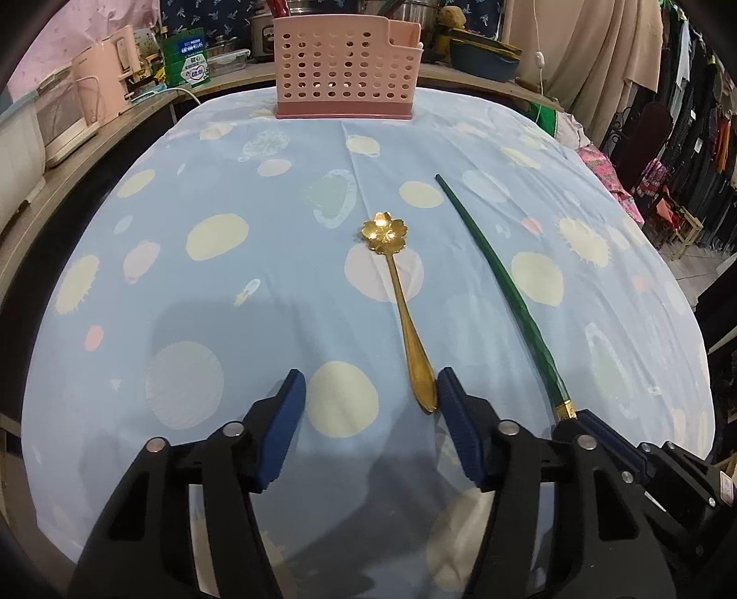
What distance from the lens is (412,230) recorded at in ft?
0.599

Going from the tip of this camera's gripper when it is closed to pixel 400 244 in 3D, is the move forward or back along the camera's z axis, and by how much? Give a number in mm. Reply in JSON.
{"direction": "forward", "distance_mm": 39}

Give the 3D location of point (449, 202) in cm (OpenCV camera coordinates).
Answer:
(6.2, -7.4, 20.4)

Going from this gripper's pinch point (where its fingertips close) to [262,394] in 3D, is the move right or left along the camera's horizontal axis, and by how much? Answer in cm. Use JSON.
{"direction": "left", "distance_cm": 4.8}

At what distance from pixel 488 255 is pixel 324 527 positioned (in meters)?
0.177

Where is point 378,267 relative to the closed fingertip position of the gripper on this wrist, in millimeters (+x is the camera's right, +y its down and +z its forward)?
(5, -52, 31)

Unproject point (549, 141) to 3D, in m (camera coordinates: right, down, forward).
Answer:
(0.303, -0.265, 0.352)

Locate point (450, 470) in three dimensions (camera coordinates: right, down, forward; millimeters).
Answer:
(34, 73, 100)

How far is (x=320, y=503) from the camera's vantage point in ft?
0.297

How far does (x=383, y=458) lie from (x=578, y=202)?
0.313 meters

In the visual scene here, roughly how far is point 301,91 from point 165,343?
1.060ft

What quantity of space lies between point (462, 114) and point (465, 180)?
0.233 m

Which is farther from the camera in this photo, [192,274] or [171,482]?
[192,274]

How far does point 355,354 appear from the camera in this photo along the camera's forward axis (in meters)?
0.131

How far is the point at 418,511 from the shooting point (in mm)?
90

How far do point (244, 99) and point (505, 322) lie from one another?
0.510 meters

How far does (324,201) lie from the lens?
0.637ft

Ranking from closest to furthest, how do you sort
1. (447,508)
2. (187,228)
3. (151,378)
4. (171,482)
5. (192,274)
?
(171,482) < (447,508) < (151,378) < (192,274) < (187,228)

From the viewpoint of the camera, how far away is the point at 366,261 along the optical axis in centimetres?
16.4

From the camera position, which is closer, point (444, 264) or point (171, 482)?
point (171, 482)

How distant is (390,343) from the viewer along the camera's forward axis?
13.5 cm

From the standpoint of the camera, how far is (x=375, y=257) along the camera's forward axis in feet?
0.546

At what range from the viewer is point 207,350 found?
12.5 centimetres

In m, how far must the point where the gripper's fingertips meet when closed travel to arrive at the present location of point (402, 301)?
0.043

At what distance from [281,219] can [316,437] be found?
0.140 metres

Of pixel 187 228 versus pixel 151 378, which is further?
pixel 187 228

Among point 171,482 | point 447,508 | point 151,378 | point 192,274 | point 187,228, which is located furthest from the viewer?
point 187,228
